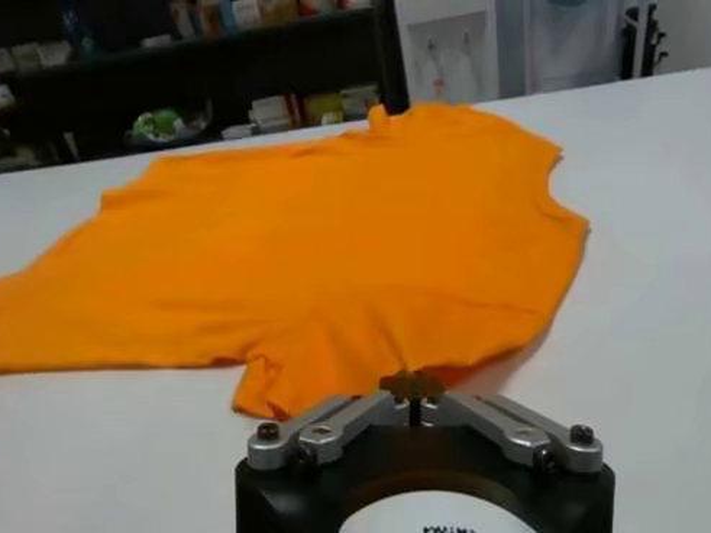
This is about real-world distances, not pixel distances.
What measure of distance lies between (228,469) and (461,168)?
35.6cm

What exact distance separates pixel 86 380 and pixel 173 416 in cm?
9.3

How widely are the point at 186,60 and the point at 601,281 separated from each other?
2.11m

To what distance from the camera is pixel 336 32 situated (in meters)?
1.84

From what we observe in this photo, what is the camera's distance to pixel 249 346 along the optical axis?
32.6 centimetres

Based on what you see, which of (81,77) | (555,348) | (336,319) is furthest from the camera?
(81,77)

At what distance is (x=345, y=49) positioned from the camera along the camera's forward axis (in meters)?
1.87

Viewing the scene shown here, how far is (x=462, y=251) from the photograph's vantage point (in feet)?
1.20

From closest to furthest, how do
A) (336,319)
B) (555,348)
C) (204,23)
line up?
(555,348) → (336,319) → (204,23)

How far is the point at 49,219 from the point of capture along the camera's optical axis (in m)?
0.64

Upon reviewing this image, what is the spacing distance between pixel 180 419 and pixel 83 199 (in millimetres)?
504

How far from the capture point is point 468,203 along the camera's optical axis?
0.42 meters

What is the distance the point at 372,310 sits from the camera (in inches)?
12.27

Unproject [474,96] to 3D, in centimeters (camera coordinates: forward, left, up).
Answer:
(156.2, -40.0, 56.9)

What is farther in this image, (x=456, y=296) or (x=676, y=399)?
(x=456, y=296)

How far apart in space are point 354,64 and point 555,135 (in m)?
1.55

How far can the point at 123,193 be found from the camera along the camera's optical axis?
1.988 ft

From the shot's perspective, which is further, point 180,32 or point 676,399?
point 180,32

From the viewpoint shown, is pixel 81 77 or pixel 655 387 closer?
pixel 655 387

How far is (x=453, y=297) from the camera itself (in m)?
0.31

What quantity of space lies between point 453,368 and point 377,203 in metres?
0.23

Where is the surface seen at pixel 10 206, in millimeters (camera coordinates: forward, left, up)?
(722, 501, 88)

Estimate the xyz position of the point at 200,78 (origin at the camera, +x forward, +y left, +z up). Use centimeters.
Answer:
(205.9, 65.4, 79.7)
